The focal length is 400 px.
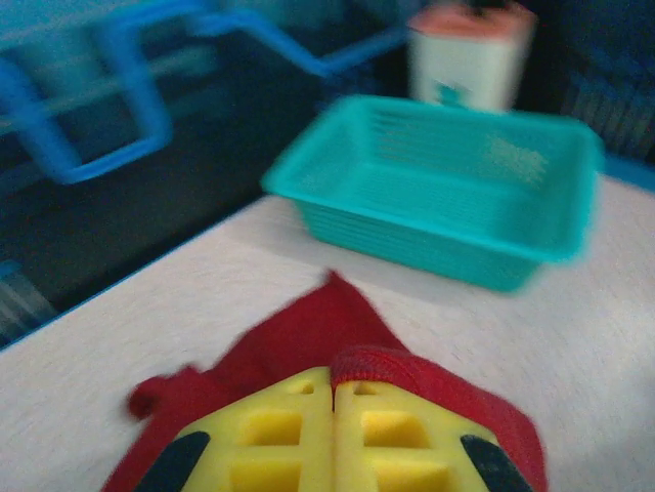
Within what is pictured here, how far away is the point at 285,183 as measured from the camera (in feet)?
1.641

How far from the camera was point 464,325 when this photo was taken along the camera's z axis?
0.438 m

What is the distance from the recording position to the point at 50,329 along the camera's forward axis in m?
0.501

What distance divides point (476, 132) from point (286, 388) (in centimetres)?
56.7

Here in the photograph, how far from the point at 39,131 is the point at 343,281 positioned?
1.221 ft

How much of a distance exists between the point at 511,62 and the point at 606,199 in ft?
0.765

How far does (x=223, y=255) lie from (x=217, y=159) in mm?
142

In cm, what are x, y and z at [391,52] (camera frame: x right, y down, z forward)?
(11.3, -33.8, 69.7)

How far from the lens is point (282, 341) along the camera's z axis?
1.418 ft

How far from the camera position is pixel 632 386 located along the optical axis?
1.217ft

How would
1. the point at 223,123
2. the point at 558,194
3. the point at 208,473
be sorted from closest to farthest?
the point at 208,473
the point at 558,194
the point at 223,123

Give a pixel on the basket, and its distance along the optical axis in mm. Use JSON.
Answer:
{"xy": [430, 241], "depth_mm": 430}

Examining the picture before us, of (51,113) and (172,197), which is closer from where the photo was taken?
(51,113)

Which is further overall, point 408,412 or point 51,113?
point 51,113

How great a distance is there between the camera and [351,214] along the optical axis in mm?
453

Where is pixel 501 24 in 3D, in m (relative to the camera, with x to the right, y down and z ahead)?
(0.234, -0.296, 0.528)

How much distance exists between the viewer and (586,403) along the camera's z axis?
36.5cm

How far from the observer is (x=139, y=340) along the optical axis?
472 mm
